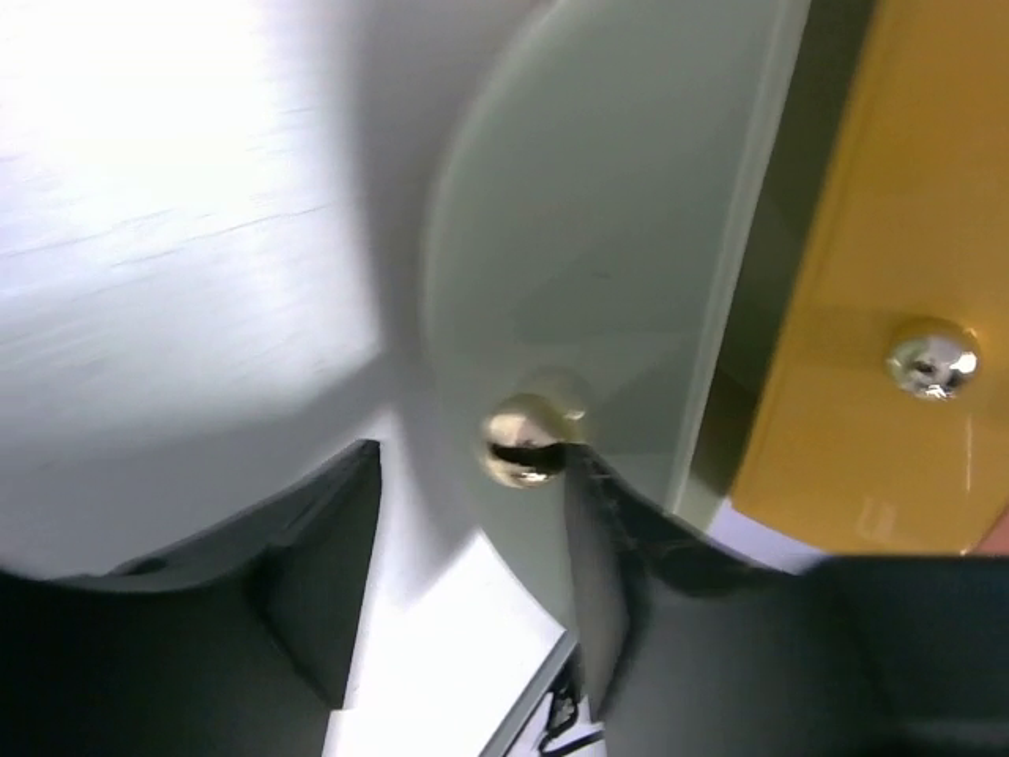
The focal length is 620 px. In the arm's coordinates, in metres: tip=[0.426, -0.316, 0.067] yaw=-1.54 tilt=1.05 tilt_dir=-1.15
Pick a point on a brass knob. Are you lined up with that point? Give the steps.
Brass knob: at (528, 440)
Where the gripper would land if lowered straight down: (327, 397)
Offset right in the picture ≈ 0.008 m
Offset up in the picture ≈ 0.003 m
Picture right, in the arm's axes = (cos(yaw), sin(yaw)) = (cos(-1.54), sin(-1.54)) = (0.031, -1.000)
Picture up, in the arm's axes = (-sin(yaw), cos(yaw)) = (1.000, 0.031)
Move = offset right × picture right + offset up × picture up = 0.008 × (0.031, -1.000) + 0.003 × (1.000, 0.031) = (0.003, -0.008) m
Target = tip + move = (0.426, -0.316) + (0.003, -0.008) = (0.429, -0.324) m
Distance to move = √(0.003² + (-0.008)²) = 0.009 m
Lined up (within 0.02 m)? 0.009 < 0.02, so yes
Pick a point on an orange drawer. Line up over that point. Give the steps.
Orange drawer: at (860, 284)
Where the gripper would land if lowered straight down: (327, 397)
Offset right in the picture ≈ 0.103 m
Offset up in the picture ≈ 0.023 m
Picture right, in the arm's axes = (cos(yaw), sin(yaw)) = (cos(-1.54), sin(-1.54)) = (0.031, -1.000)
Picture up, in the arm's axes = (-sin(yaw), cos(yaw)) = (1.000, 0.031)
Move = offset right × picture right + offset up × picture up = 0.103 × (0.031, -1.000) + 0.023 × (1.000, 0.031) = (0.026, -0.102) m
Target = tip + move = (0.426, -0.316) + (0.026, -0.102) = (0.452, -0.418) m
Distance to move = √(0.026² + (-0.102)²) = 0.105 m
Lined up to begin with (within 0.02 m)? 0.105 ≥ 0.02, so no
